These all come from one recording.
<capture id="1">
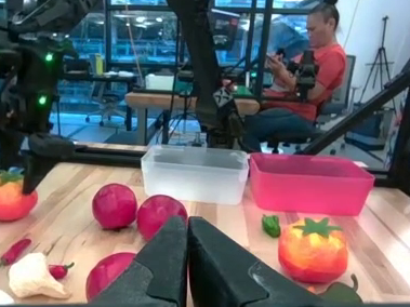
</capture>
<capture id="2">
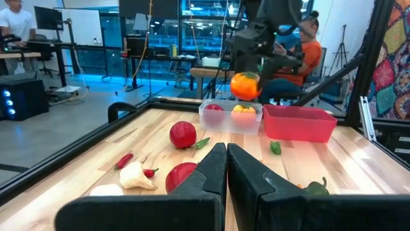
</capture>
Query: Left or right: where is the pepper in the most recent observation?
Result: left
